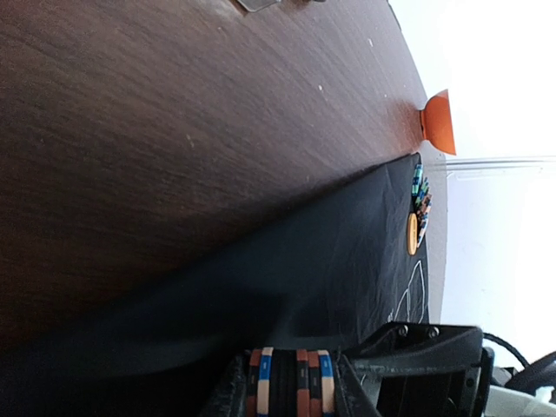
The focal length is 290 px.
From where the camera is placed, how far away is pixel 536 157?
2.305 feet

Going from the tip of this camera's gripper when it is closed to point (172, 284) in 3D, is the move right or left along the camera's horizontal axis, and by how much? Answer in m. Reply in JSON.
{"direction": "left", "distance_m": 0.033}

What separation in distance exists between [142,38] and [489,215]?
1.006 m

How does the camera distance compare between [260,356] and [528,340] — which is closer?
[260,356]

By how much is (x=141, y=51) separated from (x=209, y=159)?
4.1 cm

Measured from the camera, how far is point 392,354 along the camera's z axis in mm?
115

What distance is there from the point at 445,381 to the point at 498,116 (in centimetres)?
71.1

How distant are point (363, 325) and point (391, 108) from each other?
0.702ft

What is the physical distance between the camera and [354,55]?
19.9 centimetres

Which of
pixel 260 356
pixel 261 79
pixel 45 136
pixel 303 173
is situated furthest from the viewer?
pixel 303 173

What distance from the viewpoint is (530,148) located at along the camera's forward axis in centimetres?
66.6

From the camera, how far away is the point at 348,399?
2.51 inches

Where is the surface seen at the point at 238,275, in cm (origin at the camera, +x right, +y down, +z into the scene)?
(-1.7, 2.0, 9.9)

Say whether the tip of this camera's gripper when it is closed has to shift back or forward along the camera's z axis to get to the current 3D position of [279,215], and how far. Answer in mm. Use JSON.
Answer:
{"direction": "forward", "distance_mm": 27}

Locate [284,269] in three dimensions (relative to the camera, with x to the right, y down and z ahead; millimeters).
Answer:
(-1, 22, 120)

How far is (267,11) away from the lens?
0.113m

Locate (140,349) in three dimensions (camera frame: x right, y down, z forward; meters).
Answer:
(-0.040, 0.036, 0.067)

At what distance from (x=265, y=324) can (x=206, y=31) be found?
11.2cm

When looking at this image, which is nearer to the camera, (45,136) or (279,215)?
(45,136)

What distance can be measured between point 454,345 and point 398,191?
176 mm

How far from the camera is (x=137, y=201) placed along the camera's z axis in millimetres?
70

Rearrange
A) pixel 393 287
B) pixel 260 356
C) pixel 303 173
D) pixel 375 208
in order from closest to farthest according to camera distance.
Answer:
pixel 260 356
pixel 303 173
pixel 375 208
pixel 393 287

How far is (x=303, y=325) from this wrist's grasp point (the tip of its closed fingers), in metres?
0.038

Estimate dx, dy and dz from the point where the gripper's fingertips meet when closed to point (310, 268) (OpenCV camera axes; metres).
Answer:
(0.011, -0.028, 0.043)

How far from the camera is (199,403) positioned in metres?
0.082

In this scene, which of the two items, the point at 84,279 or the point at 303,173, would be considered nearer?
the point at 84,279

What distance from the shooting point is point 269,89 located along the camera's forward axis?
0.115m
